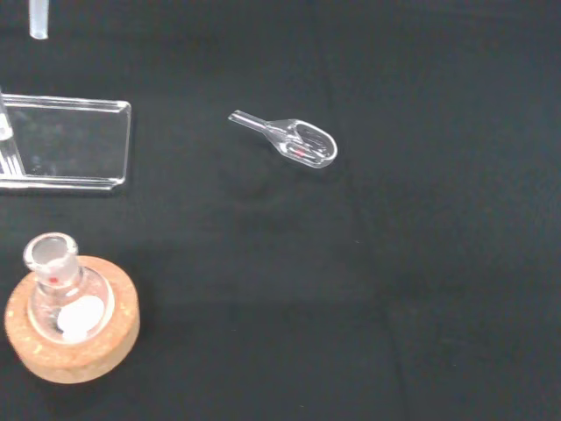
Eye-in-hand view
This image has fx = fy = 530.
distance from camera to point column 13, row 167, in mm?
Close to 436 millimetres.
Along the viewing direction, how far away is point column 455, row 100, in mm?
The camera is 596 millimetres from point column 455, row 100.
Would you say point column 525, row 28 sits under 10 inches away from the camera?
no
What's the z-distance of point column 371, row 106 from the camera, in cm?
It's 56.4 centimetres away.
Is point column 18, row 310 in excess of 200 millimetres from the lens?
yes
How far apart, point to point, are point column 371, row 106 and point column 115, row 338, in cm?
Looks like 35.5 centimetres.
